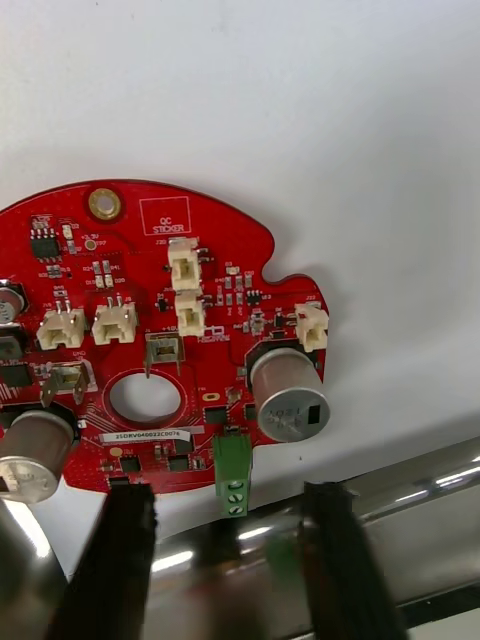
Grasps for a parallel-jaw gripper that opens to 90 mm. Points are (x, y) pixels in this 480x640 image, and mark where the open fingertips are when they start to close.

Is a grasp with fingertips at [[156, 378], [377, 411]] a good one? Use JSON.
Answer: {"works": true}

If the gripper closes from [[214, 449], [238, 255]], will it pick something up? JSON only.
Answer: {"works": false, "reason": "slips"}

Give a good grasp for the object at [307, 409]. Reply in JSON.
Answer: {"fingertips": [[226, 445], [365, 268]]}

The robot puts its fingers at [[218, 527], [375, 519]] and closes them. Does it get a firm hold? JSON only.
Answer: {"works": false, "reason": "misses"}

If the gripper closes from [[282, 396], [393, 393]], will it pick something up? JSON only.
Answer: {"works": false, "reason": "misses"}

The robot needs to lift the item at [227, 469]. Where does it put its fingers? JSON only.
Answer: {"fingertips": [[171, 466], [284, 463]]}

